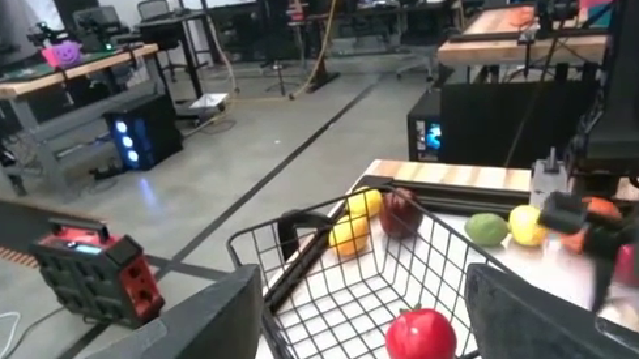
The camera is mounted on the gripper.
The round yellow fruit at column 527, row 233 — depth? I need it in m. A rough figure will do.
0.58 m.

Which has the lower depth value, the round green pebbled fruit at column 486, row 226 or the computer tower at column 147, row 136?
The round green pebbled fruit.

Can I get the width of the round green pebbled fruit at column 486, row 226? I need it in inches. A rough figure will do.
2 in.

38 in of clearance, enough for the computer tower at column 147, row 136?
Yep.

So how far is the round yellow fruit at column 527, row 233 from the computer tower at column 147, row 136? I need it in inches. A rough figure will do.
131 in.

